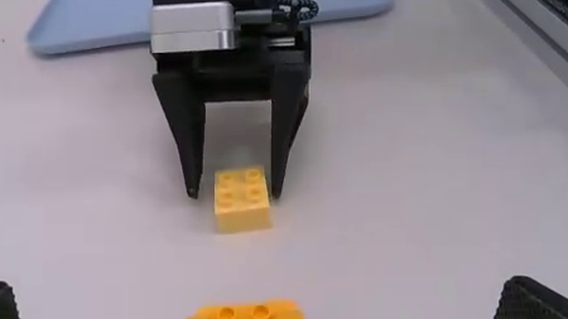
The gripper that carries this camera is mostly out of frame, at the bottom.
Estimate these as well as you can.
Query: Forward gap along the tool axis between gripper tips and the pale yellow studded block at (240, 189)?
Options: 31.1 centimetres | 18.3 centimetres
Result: 18.3 centimetres
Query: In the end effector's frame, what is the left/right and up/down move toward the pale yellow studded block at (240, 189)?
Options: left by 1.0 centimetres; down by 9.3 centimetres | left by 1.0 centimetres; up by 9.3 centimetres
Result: left by 1.0 centimetres; down by 9.3 centimetres
